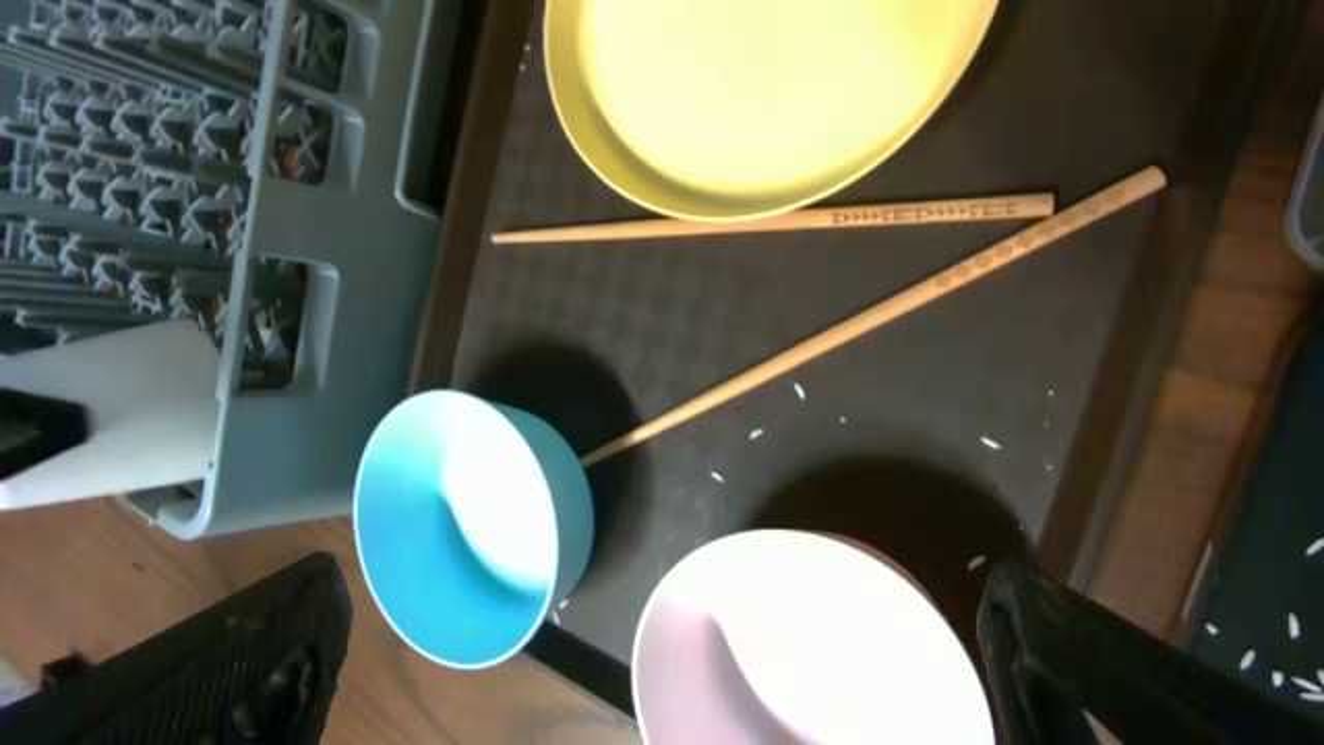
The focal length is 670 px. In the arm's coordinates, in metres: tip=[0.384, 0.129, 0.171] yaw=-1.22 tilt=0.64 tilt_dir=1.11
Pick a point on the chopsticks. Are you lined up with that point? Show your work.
Chopsticks: pixel (890, 311)
Going straight down, the gripper lands at: (872, 470)
Offset right in the picture ≈ 0.007 m
Offset up in the picture ≈ 0.059 m
Picture right, in the arm's axes = (cos(yaw), sin(yaw)) = (cos(-1.22), sin(-1.22)) = (0.344, -0.939)
Picture up, in the arm's axes = (-sin(yaw), cos(yaw)) = (0.939, 0.344)
Move = offset right × picture right + offset up × picture up = 0.007 × (0.344, -0.939) + 0.059 × (0.939, 0.344) = (0.058, 0.014) m
Goal = tip + move = (0.384, 0.129) + (0.058, 0.014) = (0.442, 0.143) m
Length of the move = √(0.058² + 0.014²) = 0.060 m
Lined up (within 0.02 m)? 0.060 ≥ 0.02, so no
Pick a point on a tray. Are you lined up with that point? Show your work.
Tray: pixel (934, 433)
Going straight down, the gripper lands at: (872, 470)
Offset right in the picture ≈ 0.022 m
Offset up in the picture ≈ 0.016 m
Picture right, in the arm's axes = (cos(yaw), sin(yaw)) = (cos(-1.22), sin(-1.22)) = (0.344, -0.939)
Picture up, in the arm's axes = (-sin(yaw), cos(yaw)) = (0.939, 0.344)
Move = offset right × picture right + offset up × picture up = 0.022 × (0.344, -0.939) + 0.016 × (0.939, 0.344) = (0.023, -0.015) m
Goal = tip + move = (0.384, 0.129) + (0.023, -0.015) = (0.407, 0.114) m
Length of the move = √(0.023² + (-0.015)²) = 0.027 m
Lined up (within 0.02 m)? 0.027 ≥ 0.02, so no
